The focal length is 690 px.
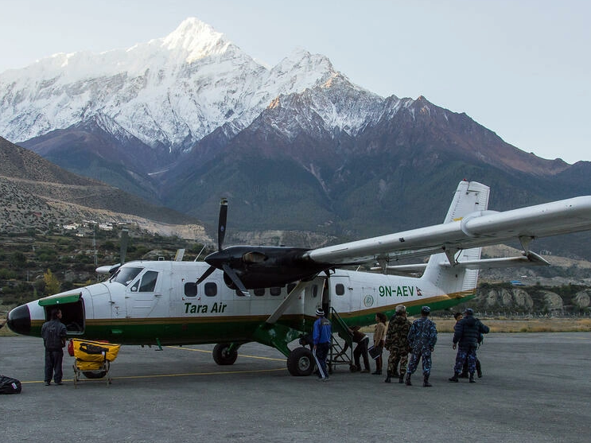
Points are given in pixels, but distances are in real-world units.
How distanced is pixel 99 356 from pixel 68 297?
6.78 ft

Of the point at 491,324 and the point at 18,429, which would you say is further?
the point at 491,324

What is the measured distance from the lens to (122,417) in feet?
35.0

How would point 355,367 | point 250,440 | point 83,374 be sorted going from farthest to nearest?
point 355,367 > point 83,374 > point 250,440

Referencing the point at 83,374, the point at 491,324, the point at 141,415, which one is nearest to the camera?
the point at 141,415

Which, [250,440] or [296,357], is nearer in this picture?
[250,440]

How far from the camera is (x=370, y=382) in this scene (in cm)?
1622

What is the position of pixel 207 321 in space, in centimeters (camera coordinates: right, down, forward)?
(-230, 260, 1775)

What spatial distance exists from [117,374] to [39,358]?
4.76 meters

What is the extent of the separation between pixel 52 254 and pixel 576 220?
73.2 m

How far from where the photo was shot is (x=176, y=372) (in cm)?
1781

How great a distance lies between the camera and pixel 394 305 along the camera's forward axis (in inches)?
822

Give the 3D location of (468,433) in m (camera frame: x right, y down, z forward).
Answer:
(2.52, 3.09, 10.09)

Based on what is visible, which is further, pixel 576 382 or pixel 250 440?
pixel 576 382

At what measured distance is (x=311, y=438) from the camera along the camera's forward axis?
948 centimetres

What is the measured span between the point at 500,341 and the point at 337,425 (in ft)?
75.7

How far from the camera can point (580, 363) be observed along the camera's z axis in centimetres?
2175

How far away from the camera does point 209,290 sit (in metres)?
17.8

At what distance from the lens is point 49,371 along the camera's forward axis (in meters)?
14.4

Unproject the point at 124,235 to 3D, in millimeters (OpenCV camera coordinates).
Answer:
(-5240, 416, 20857)

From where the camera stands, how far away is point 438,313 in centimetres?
7305

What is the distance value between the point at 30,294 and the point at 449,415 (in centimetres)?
5695

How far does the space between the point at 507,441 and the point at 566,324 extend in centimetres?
5111
